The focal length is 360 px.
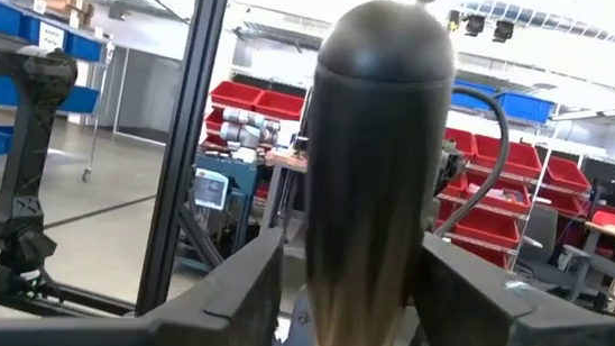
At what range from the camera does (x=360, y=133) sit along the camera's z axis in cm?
6.7

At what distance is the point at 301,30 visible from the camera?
14.563 ft

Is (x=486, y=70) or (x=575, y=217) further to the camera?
(x=486, y=70)

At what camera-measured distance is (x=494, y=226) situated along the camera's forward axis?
126.76 inches

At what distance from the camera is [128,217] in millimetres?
3128

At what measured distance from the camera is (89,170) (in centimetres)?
396.1

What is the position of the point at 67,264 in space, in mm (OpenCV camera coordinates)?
(-1421, 543, 2120)

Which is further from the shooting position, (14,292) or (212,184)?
(212,184)

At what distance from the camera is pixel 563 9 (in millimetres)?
3421

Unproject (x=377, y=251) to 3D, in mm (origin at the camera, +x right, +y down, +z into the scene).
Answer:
(15, 17, 77)

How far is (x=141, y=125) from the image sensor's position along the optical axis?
16.410 feet

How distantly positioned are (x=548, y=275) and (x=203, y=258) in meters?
3.727

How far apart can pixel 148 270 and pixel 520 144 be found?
3628mm

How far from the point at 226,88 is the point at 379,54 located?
3.781 metres

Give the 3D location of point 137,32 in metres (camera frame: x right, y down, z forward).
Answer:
(-2.202, -1.822, 4.698)

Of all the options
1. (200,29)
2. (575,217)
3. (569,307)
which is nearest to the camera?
(569,307)

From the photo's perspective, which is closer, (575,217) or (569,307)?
(569,307)

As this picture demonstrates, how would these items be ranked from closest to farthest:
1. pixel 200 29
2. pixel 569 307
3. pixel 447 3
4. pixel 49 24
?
1. pixel 569 307
2. pixel 200 29
3. pixel 49 24
4. pixel 447 3

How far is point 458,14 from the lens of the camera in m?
3.860

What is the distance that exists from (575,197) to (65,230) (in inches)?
172.34

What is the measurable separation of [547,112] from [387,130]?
3.681 m

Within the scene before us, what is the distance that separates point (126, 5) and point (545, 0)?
4.725 m

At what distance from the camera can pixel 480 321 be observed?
0.216 feet
